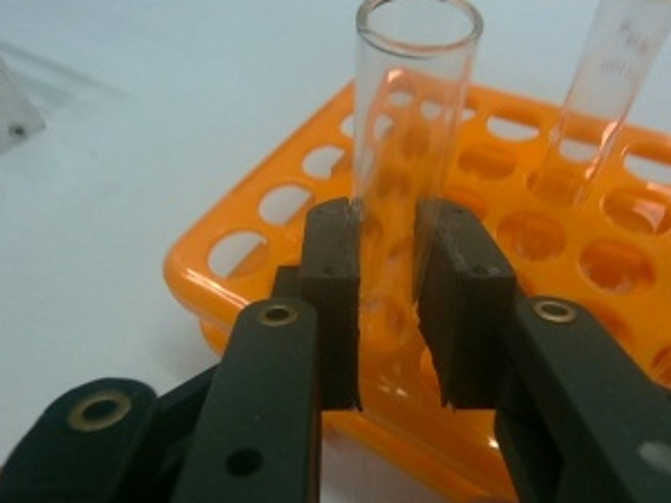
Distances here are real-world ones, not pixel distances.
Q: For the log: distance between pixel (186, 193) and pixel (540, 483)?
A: 200 mm or so.
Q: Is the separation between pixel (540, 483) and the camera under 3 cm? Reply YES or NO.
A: NO
